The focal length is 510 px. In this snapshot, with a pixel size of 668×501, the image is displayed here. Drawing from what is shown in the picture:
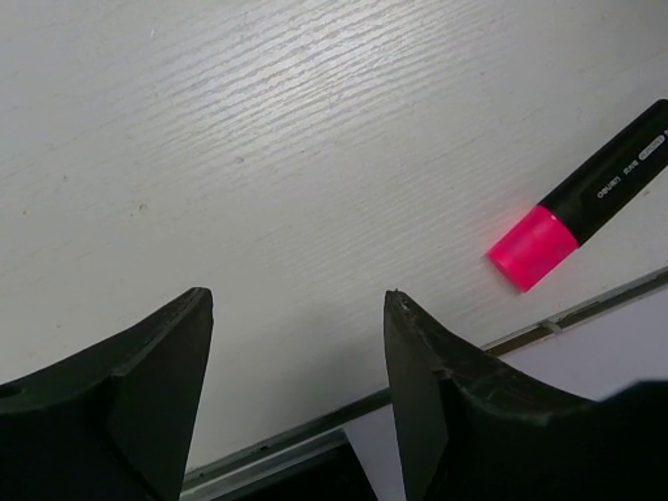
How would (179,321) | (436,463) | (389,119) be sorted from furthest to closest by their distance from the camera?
(389,119) > (179,321) > (436,463)

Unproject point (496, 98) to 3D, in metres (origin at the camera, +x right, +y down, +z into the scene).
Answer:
(0.076, -0.071, 0.241)

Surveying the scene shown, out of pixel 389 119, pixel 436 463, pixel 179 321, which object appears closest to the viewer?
pixel 436 463

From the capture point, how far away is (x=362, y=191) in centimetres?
24.7

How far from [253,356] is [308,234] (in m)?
0.068

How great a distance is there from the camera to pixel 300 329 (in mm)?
255

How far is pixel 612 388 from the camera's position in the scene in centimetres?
25.3

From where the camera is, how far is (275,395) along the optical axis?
0.849ft

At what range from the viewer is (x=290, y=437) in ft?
0.859

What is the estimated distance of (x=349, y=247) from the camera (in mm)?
250

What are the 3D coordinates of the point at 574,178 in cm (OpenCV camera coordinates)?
(10.9, -3.3, 23.4)

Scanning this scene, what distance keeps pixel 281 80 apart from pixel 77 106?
0.102 meters

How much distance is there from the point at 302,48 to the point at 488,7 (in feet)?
0.291

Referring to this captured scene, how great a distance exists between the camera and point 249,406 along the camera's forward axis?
260mm

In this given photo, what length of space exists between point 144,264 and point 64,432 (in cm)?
19.9

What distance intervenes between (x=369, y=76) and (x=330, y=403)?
0.161m

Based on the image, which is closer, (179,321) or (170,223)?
(179,321)

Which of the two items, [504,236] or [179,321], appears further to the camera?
[504,236]

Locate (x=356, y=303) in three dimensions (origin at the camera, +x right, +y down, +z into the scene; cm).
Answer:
(1.1, 2.6, 25.3)

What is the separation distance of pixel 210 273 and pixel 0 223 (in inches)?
4.40

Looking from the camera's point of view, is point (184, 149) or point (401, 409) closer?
point (401, 409)

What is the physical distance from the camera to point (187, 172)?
0.814ft

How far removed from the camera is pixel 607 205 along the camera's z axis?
0.757 feet
